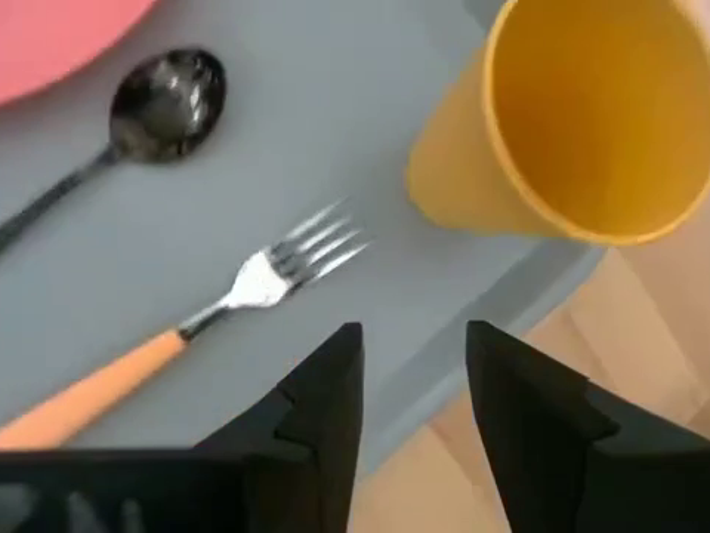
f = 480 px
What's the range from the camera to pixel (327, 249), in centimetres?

22.1cm

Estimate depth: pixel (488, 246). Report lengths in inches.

9.4in

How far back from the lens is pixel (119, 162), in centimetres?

20.4cm

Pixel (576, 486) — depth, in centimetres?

6.1cm

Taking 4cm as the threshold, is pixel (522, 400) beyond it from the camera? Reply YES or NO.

YES

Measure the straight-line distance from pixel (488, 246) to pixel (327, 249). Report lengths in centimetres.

8.1cm

